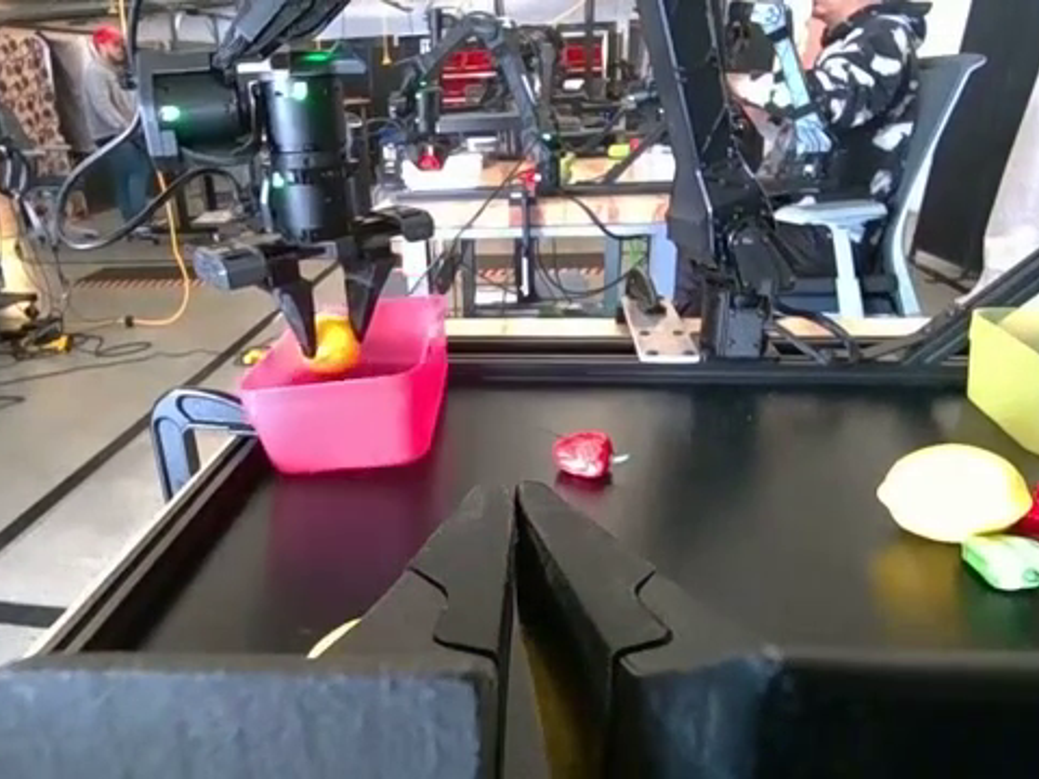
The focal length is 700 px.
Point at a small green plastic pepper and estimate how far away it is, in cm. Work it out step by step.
Pixel: (1007, 559)
Endpoints: (1007, 590), (1010, 535)
Apparent size = sqrt((1010 - 1007)**2 + (590 - 535)**2) = 55 px
Actual size ~ 2.7 cm
Distance = focal length * actual size / apparent size = 700 * 2.7 / 55 = 34.4 cm
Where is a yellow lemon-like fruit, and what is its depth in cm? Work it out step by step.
Pixel: (955, 494)
Endpoints: (940, 446), (965, 538)
Apparent size = sqrt((965 - 940)**2 + (538 - 446)**2) = 95 px
Actual size ~ 5.0 cm
Distance = focal length * actual size / apparent size = 700 * 5.0 / 95 = 36.8 cm
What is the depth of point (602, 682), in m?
0.063
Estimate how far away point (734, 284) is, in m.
0.564
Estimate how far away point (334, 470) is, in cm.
48.1
